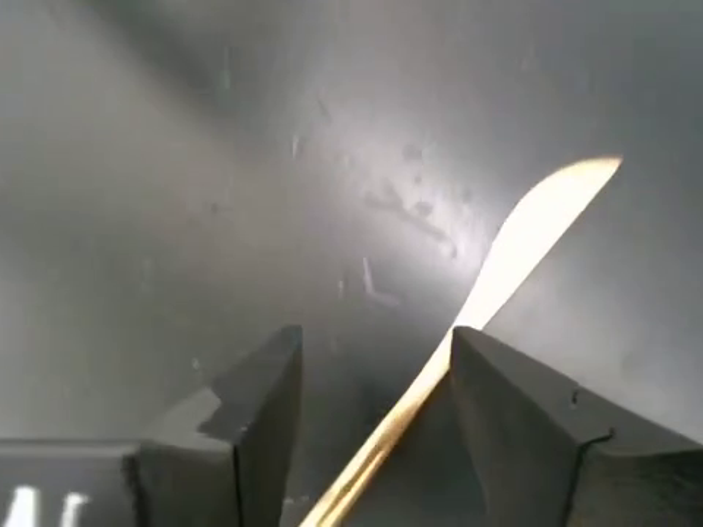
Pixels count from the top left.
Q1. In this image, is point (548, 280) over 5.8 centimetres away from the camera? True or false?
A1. True.

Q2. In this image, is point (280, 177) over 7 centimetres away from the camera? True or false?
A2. True.

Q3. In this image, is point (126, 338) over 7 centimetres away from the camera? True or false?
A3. True.

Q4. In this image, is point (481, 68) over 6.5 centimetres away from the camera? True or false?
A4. True.

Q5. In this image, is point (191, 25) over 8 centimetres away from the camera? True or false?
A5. True.

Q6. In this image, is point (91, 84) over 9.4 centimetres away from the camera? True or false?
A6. True.

